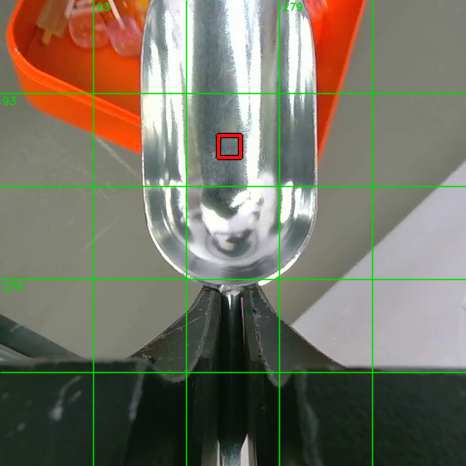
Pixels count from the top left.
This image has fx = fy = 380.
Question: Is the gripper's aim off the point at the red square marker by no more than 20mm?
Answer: no

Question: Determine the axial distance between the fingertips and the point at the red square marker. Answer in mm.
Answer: approx. 23mm

